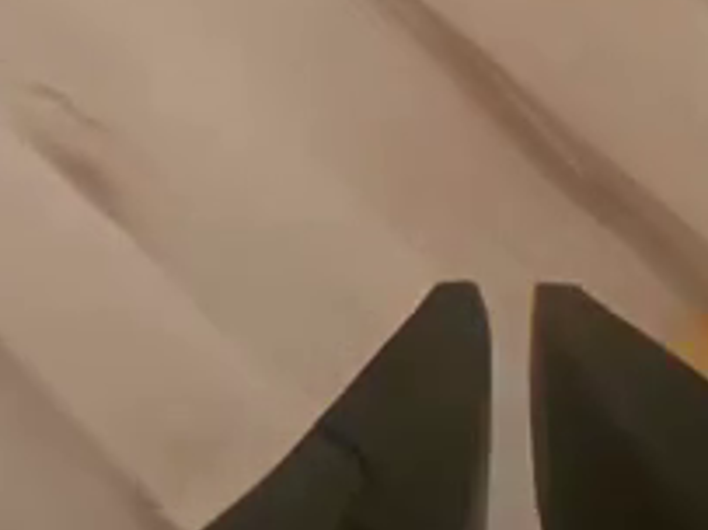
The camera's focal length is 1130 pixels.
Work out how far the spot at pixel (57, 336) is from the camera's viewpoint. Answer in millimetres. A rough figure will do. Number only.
296
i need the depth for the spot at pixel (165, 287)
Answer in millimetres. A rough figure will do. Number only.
289
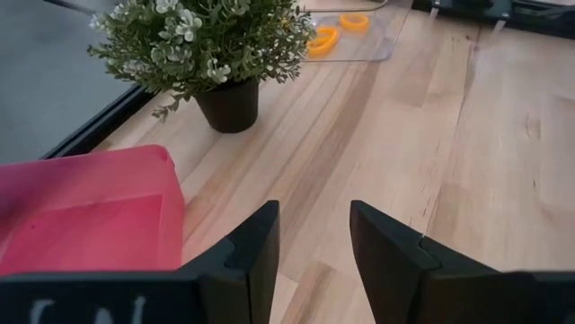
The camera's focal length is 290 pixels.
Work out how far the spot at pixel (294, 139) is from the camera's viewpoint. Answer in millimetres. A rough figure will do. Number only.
355
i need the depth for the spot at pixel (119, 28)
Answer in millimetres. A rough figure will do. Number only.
224
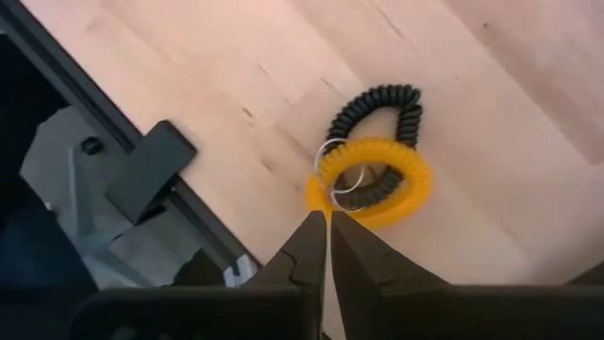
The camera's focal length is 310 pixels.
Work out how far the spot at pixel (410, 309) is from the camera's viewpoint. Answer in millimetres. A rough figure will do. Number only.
47
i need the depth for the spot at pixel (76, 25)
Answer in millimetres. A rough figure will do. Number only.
164
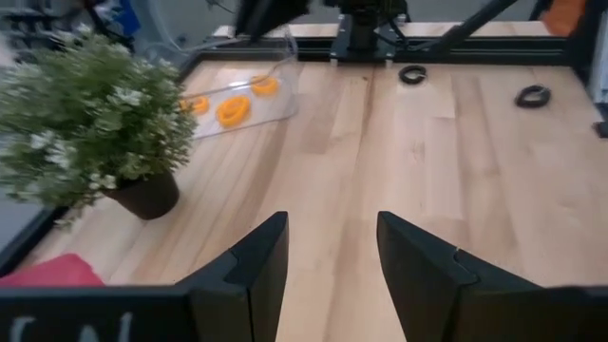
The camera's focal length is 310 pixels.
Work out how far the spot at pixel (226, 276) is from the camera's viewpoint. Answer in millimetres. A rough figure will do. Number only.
62
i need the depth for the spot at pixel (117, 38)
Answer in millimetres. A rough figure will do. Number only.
2725
